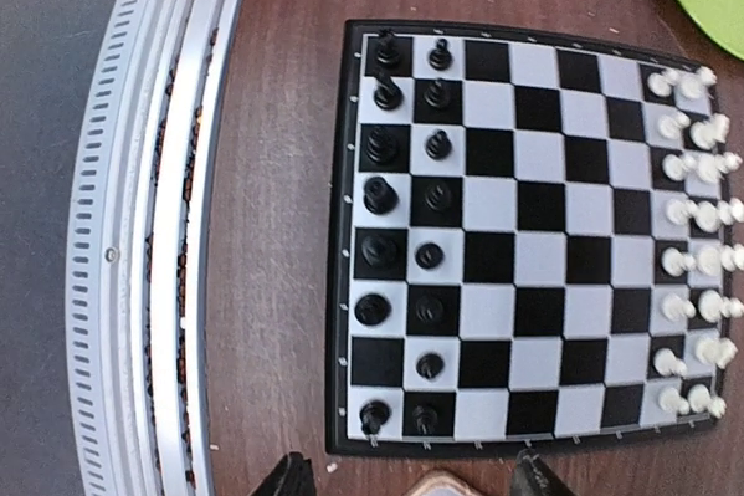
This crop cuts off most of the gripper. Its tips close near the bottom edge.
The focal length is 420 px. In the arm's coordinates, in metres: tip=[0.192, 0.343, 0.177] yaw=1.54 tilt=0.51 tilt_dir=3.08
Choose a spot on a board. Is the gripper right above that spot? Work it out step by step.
Board: pixel (548, 287)
Going straight down, the gripper lands at: (405, 366)
Offset right in the image ~ 0.086 m
Offset up in the image ~ 0.044 m
Image right, in the arm's axes = (cos(yaw), sin(yaw)) = (cos(1.54), sin(1.54)) = (0.031, 1.000)
Image up, in the arm's axes = (-sin(yaw), cos(yaw)) = (-1.000, 0.031)
Move = offset right * image right + offset up * image up = 0.086 * (0.031, 1.000) + 0.044 * (-1.000, 0.031) = (-0.041, 0.087) m
Target = tip + move = (0.192, 0.343) + (-0.041, 0.087) = (0.151, 0.430) m
Distance to move = sqrt((-0.041)**2 + 0.087**2) = 0.096 m
Lined up (within 0.02 m)? 0.096 >= 0.02, so no
